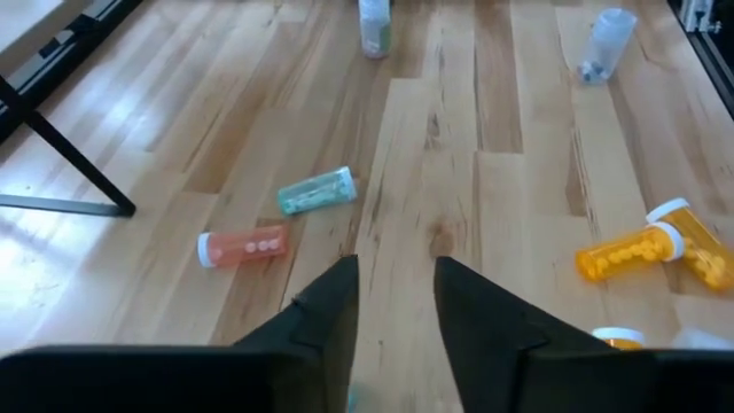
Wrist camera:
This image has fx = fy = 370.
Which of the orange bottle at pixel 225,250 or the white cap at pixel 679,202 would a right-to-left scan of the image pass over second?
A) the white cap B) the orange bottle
B)
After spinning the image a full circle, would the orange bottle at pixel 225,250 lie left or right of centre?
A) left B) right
A)
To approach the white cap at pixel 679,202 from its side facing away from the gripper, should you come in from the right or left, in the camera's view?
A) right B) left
A)
